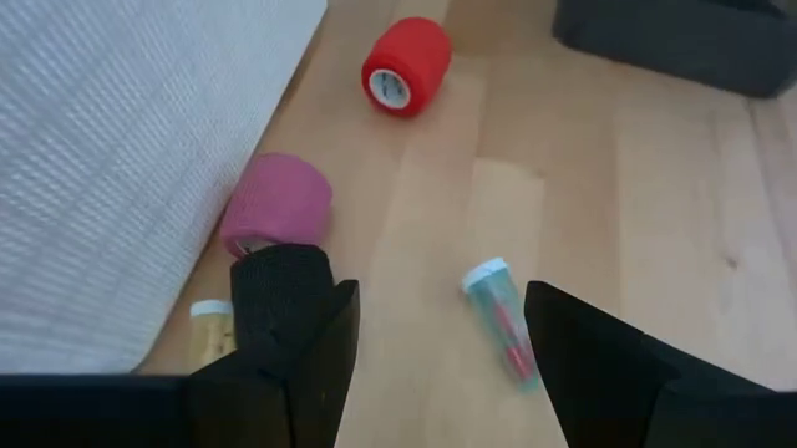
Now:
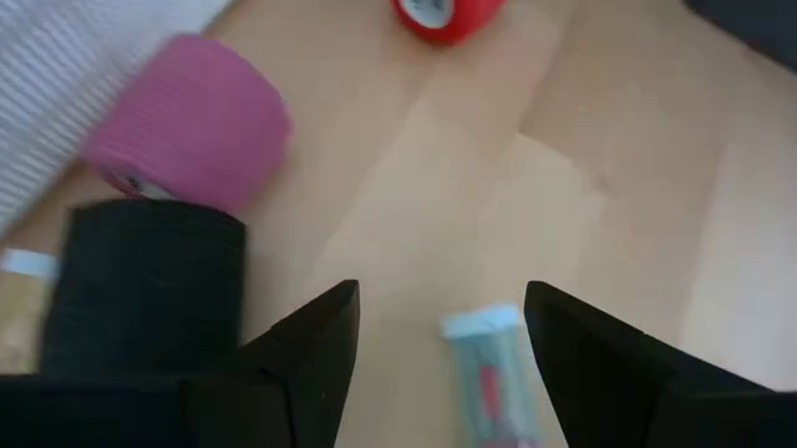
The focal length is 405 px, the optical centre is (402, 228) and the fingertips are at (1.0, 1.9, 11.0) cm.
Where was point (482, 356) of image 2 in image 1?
[491, 292]
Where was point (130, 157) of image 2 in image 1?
[247, 230]
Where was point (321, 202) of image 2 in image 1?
[363, 232]
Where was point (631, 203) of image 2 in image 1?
[562, 181]
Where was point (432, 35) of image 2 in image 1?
[402, 112]
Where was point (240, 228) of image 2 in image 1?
[324, 252]
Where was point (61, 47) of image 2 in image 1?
[196, 180]
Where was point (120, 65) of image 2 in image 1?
[219, 181]
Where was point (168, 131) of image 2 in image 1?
[265, 209]
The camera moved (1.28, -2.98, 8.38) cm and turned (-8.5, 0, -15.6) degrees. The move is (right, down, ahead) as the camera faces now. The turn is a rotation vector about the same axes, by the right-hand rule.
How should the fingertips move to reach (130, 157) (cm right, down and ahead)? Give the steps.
In image 1: (247, 230)
Lens distortion: small
Corrected for the turn = (247, 230) rotated by (8.5, 0, 15.6) degrees = (258, 127)
Shift in x = 258 - 130 = 128 px
Pixels from centre = 258 - 402 = -144 px
Depth = (focal length · move right - pixels from centre · move ahead) / shift = (405 · 1.28 - (-144) · 8.38) / 128 = (518.4 - (-1206.72)) / 128 = 1725.12 / 128 = 13.5 cm
Right of the camera = (x - centre x) · depth / focal length = (130 - 402) · 13.5 / 405 = -9.1 cm
Down from the camera = (y - centre y) · depth / focal length = (157 - 228) · 13.5 / 405 = -2.4 cm
From the fingertips = (right, down, depth) - fingertips = (-9.1, -2.4, 13.5) - (1.0, 1.9, 11.0) = (-10.1, -4.3, 2.5) cm
Would closing now pinch that exact spot? no
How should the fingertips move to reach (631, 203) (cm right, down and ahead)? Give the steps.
In image 1: (562, 181)
Lens distortion: small
Corrected for the turn = (562, 181) rotated by (8.5, 0, 15.6) degrees = (580, 166)
Shift in x = 580 - 631 = -51 px
Pixels from centre = 580 - 402 = 178 px
Depth = (focal length · move right - pixels from centre · move ahead) / shift = (405 · 1.28 - 178 · 8.38) / (-51) = (518.4 - 1491.64) / (-51) = -973.24 / (-51) = 19.1 cm
Right of the camera ≈ 11.0 cm
Down from the camera ≈ -1.2 cm
From the fingertips = (right, down, depth) - fingertips = (11.0, -1.2, 19.1) - (1.0, 1.9, 11.0) = (10.0, -3.1, 8.1) cm
Would closing now pinch that exact spot? no
